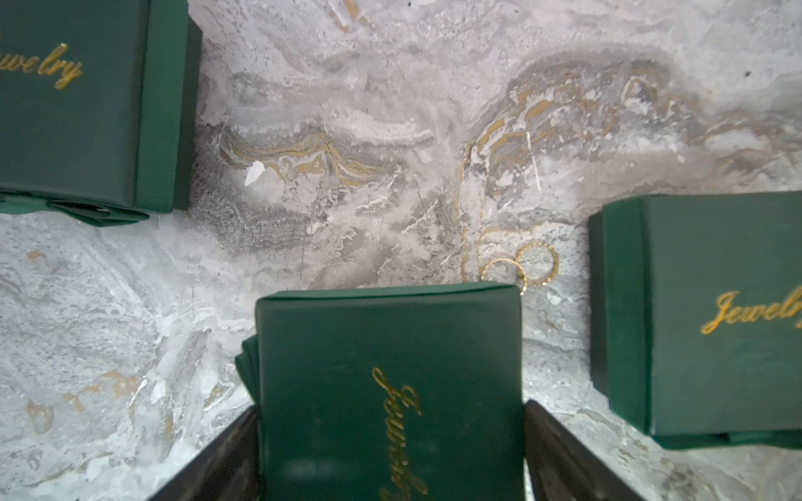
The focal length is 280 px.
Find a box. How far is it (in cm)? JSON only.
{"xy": [697, 263], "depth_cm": 10.1}
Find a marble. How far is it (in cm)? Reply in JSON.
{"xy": [413, 136], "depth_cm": 13.4}
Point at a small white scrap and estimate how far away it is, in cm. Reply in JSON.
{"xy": [255, 171], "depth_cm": 13.5}
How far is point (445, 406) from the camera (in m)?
0.080
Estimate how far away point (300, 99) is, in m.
0.134
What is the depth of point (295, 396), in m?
0.081
